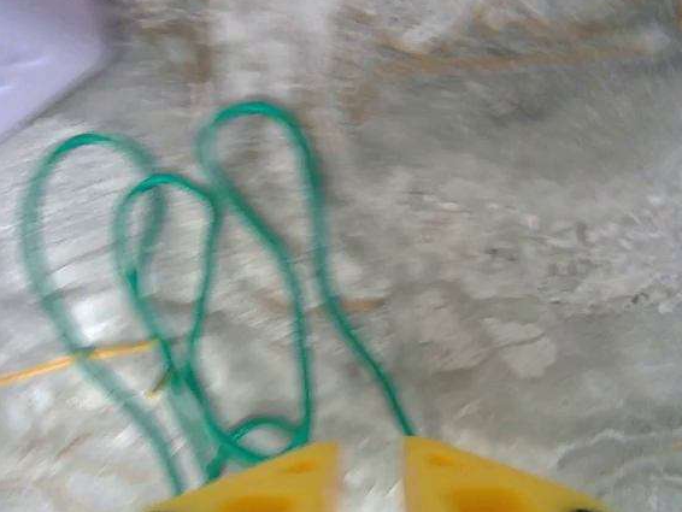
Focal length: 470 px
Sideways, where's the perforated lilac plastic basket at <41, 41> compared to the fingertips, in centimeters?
left by 8.3

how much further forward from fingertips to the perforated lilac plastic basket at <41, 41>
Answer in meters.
0.064

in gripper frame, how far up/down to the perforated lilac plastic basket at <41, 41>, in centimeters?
up by 7.7

